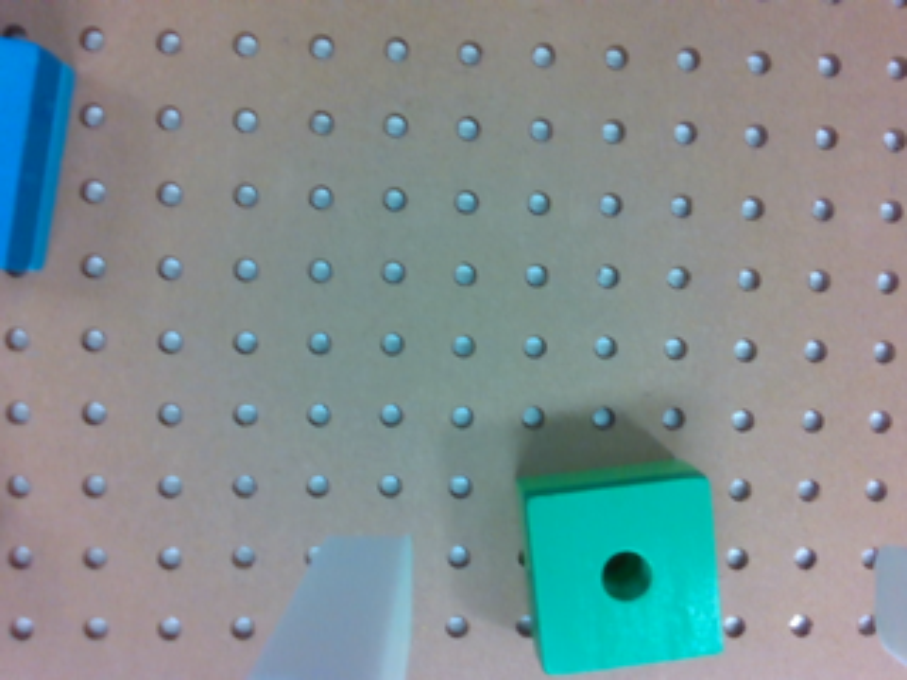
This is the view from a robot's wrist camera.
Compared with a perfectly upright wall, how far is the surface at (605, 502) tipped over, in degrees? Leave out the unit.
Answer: 90
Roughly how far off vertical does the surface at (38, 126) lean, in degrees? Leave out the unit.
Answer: 0
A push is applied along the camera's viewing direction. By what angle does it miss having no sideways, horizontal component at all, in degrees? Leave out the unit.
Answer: 5
